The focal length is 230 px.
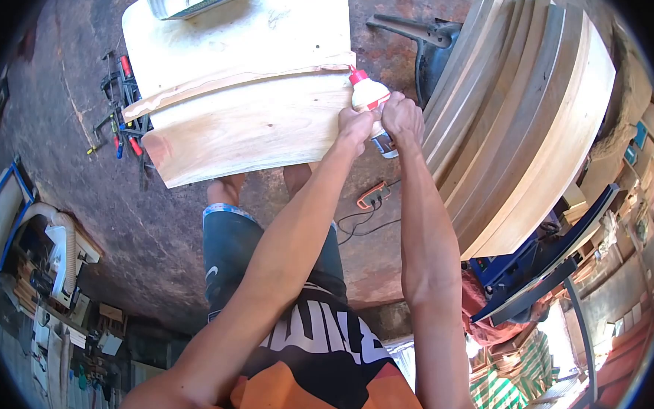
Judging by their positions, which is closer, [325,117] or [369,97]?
[369,97]

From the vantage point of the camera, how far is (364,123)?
370mm

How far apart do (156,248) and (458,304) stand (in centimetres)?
184.5

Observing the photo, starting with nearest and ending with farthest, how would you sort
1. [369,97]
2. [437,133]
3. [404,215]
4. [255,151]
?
[404,215] → [369,97] → [437,133] → [255,151]

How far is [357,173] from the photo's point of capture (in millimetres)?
1193

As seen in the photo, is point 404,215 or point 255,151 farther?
point 255,151

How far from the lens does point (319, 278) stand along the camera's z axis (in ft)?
1.57

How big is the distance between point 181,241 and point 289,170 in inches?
44.74

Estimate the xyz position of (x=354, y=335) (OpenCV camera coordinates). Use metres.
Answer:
(0.034, 0.161, 0.249)

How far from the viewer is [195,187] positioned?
42.33 inches

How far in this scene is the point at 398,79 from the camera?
83.4 centimetres

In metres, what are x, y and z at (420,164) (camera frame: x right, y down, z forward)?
(0.145, -0.062, 0.333)

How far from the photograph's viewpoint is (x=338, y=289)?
0.49 m

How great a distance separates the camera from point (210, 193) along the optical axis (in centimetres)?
54.0

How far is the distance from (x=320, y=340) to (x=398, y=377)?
10.0 centimetres

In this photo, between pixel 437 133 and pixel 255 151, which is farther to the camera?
pixel 255 151

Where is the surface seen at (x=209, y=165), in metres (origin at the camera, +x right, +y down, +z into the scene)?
(-0.292, -0.100, 0.515)

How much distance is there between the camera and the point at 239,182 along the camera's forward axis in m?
0.71

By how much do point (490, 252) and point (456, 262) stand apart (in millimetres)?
269

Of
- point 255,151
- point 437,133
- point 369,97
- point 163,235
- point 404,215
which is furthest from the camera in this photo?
point 163,235

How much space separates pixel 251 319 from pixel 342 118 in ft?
1.16

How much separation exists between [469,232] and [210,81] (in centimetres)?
59.2

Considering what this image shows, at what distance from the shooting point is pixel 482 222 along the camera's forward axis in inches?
13.59
